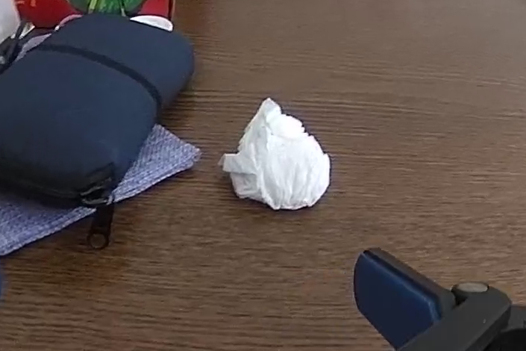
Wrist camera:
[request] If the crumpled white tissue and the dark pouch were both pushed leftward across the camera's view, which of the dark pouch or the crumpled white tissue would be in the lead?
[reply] the dark pouch
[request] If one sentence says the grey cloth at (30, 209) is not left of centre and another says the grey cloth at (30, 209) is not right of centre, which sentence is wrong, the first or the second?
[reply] the first
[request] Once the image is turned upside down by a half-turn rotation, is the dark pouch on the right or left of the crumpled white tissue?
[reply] right
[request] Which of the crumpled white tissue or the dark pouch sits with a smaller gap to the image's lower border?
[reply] the crumpled white tissue
